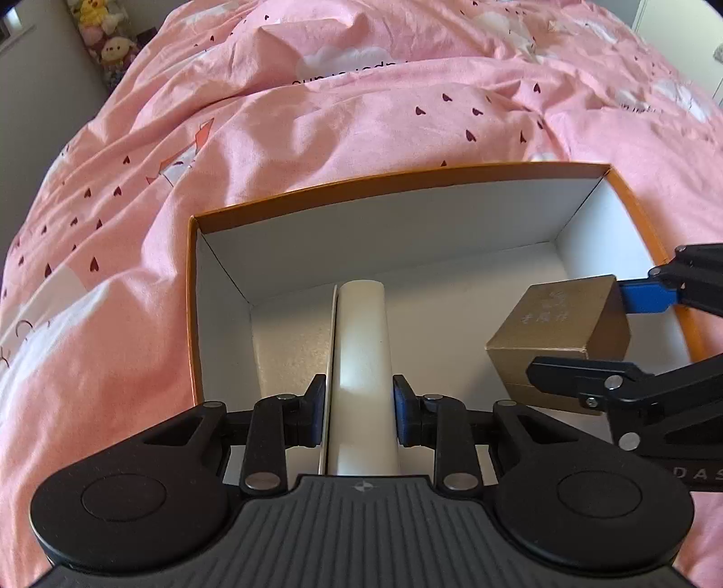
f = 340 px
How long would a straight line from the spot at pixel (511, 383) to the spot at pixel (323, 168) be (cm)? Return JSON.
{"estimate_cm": 23.8}
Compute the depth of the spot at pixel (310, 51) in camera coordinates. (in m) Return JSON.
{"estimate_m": 0.383}
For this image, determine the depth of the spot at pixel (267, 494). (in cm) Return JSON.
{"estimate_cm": 5.7}
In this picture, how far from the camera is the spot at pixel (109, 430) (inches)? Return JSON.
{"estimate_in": 6.4}
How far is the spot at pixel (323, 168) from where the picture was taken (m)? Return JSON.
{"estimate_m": 0.290}
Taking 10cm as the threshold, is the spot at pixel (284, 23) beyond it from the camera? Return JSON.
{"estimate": true}
